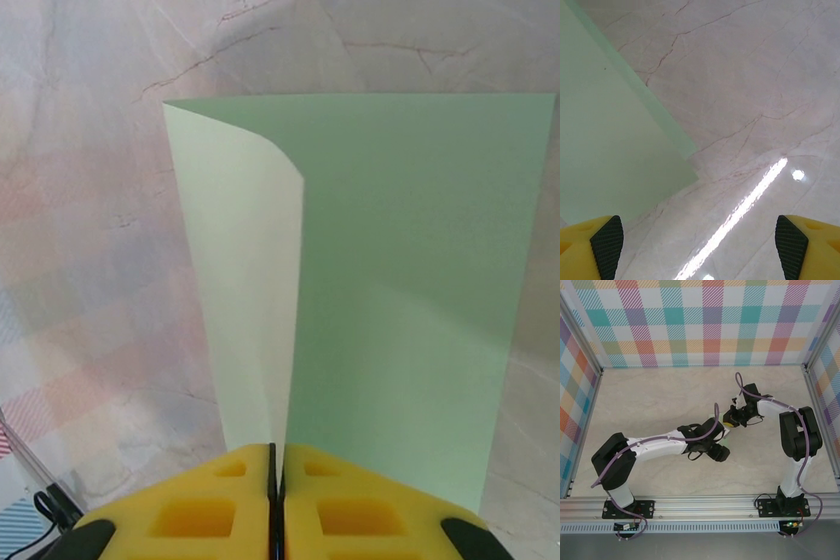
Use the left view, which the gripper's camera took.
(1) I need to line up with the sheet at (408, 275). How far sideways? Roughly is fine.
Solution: right 30 mm
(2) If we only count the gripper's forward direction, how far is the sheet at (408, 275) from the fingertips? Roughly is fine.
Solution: about 30 mm
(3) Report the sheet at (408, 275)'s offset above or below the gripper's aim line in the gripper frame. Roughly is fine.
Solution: up 28 mm
